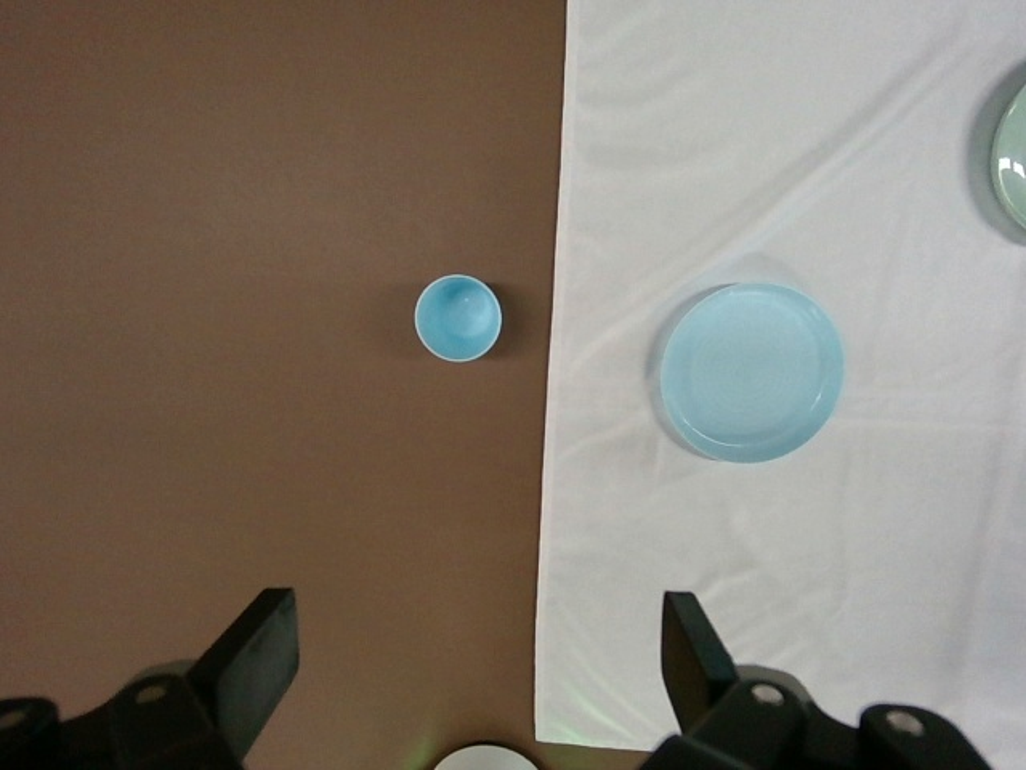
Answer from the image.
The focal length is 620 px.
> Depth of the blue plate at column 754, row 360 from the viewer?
63 centimeters from the camera.
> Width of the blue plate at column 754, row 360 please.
About 18 centimeters, judging by the image.
